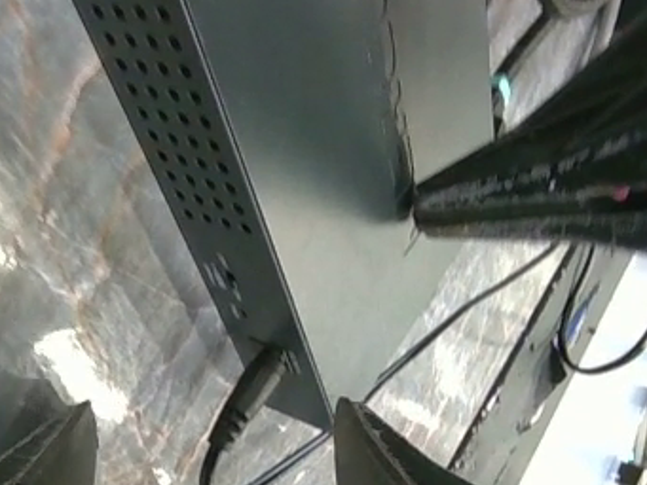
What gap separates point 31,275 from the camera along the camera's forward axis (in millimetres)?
128

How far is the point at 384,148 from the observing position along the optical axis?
0.576 ft

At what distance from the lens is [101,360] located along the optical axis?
147 millimetres

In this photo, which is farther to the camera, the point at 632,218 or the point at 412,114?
the point at 412,114

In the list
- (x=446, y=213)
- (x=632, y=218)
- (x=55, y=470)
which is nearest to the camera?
(x=55, y=470)

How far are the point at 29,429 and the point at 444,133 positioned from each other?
12.7 cm

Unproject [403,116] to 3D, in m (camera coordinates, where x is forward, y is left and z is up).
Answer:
(0.180, -0.018, 0.029)

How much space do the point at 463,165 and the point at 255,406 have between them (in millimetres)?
75

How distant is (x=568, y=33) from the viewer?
34.9 cm

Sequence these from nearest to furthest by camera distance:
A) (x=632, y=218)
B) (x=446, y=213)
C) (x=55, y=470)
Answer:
(x=55, y=470) → (x=632, y=218) → (x=446, y=213)

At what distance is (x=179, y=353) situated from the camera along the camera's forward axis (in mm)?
169

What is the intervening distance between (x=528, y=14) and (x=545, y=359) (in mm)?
223

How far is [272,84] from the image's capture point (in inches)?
5.33

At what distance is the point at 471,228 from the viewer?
17.9 cm

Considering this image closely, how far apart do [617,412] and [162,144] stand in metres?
0.715

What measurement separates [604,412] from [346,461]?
616 mm

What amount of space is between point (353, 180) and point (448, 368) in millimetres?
178

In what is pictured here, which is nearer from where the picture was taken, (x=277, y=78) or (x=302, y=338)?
(x=277, y=78)

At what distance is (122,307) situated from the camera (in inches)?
5.88

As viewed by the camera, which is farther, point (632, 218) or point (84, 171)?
point (632, 218)

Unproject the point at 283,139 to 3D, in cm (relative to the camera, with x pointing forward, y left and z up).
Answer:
(14.2, 0.8, 1.9)

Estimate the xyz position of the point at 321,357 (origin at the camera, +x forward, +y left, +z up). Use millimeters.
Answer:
(173, 1, -27)

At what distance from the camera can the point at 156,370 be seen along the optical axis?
6.40 inches
